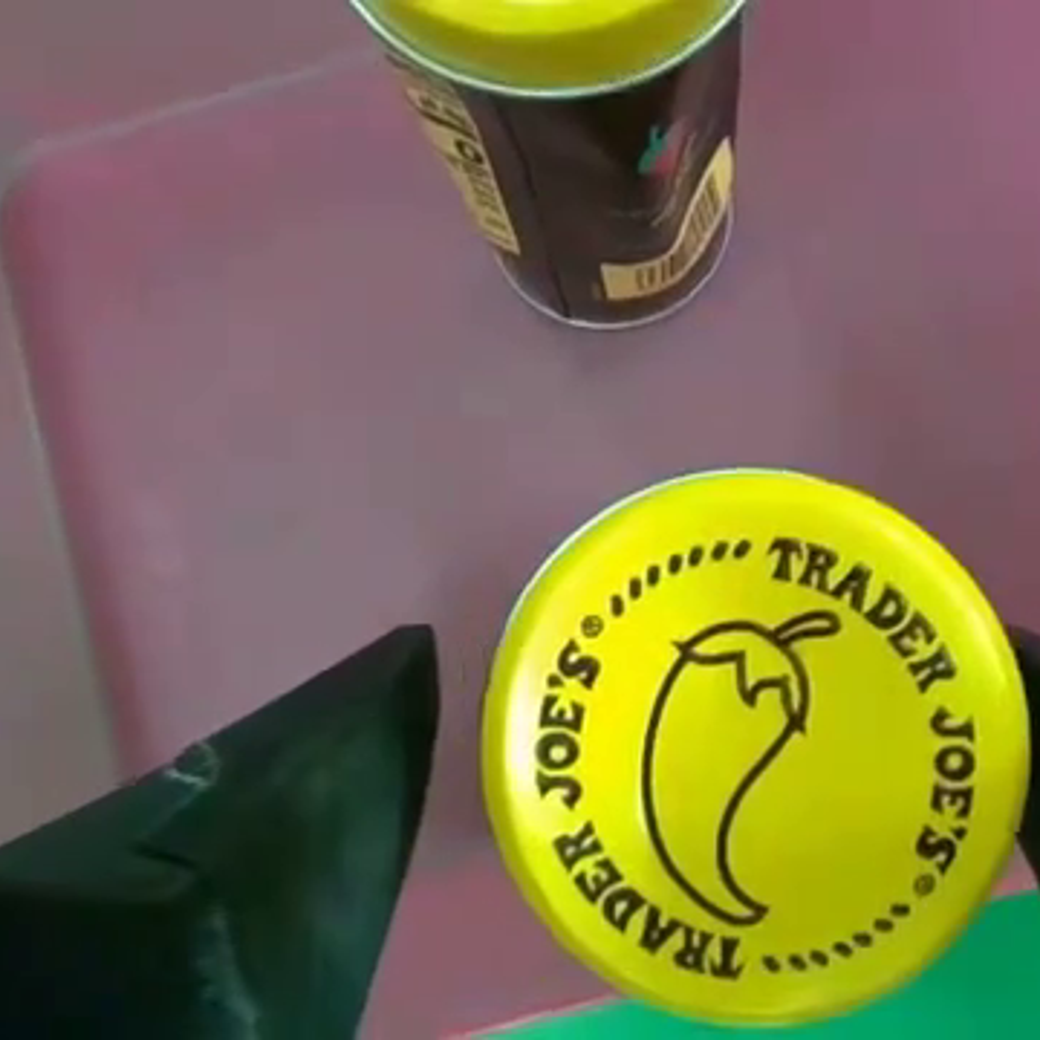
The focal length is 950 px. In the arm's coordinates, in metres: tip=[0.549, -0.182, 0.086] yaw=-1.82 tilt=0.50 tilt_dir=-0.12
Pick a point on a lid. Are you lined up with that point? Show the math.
Lid: at (559, 720)
Spot straight below the gripper: (729, 676)
Error right in the picture ~ -0.016 m
Error up in the picture ~ -0.003 m
Picture right, in the arm's axes = (cos(yaw), sin(yaw)) = (cos(-1.82), sin(-1.82)) = (-0.247, -0.969)
Picture up, in the arm's axes = (-sin(yaw), cos(yaw)) = (0.969, -0.247)
Move = error right * picture right + error up * picture up = -0.016 * (-0.247, -0.969) + (-0.003) * (0.969, -0.247) = (0.001, 0.016) m
Goal = tip + move = (0.549, -0.182) + (0.001, 0.016) = (0.550, -0.166) m
Length of the move = sqrt(0.001**2 + 0.016**2) = 0.016 m
Lined up (within 0.02 m)? 0.016 < 0.02, so yes
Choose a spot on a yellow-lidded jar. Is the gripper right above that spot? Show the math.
Yellow-lidded jar: at (752, 743)
Spot straight below the gripper: (729, 676)
Error right in the picture ~ 0.001 m
Error up in the picture ~ -0.005 m
Picture right, in the arm's axes = (cos(yaw), sin(yaw)) = (cos(-1.82), sin(-1.82)) = (-0.247, -0.969)
Picture up, in the arm's axes = (-sin(yaw), cos(yaw)) = (0.969, -0.247)
Move = error right * picture right + error up * picture up = 0.001 * (-0.247, -0.969) + (-0.005) * (0.969, -0.247) = (-0.005, 0.000) m
Goal = tip + move = (0.549, -0.182) + (-0.005, 0.000) = (0.544, -0.182) m
Length of the move = sqrt((-0.005)**2 + 0.000**2) = 0.005 m
Lined up (within 0.02 m)? 0.005 < 0.02, so yes
